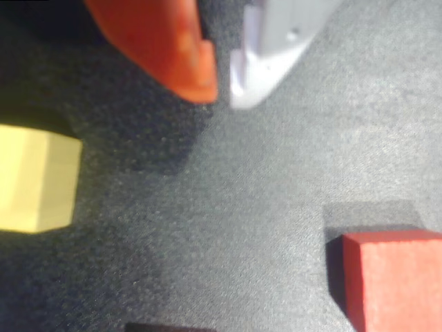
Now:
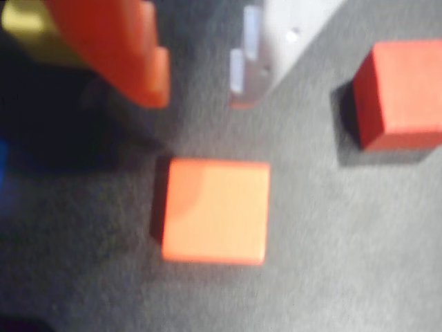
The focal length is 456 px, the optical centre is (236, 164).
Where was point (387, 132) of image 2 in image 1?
out of view
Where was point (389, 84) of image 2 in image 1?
[379, 296]
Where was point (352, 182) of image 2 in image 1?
out of view
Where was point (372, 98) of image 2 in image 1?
[360, 299]
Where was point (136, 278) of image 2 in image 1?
out of view
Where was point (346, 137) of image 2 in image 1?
[332, 305]
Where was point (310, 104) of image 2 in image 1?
[294, 267]
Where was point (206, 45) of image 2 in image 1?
[175, 193]
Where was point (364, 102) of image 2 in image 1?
[352, 285]
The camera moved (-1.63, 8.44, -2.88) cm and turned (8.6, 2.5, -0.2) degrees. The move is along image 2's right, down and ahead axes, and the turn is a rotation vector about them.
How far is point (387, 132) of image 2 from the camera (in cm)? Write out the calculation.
Same point in image 1: out of view, so can't triangulate
Depth by eye: about 15.0 cm
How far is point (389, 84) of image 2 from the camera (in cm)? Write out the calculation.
Same point in image 1: (379, 296)
Lens distortion: small
With the camera's turn undone = (379, 296) rotated by (-8.6, -2.5, 0.2) degrees = (364, 372)
Disparity in y = 372 - 84 = 288 px
Pixels from centre = 372 - 164 = 208 px
Depth = (focal length * move down - pixels from centre * move ahead) / disparity = (456 * 8.44 - 208 * (-2.88)) / 288 = (3848.64 - (-599.04)) / 288 = 4447.68 / 288 = 15.4 cm
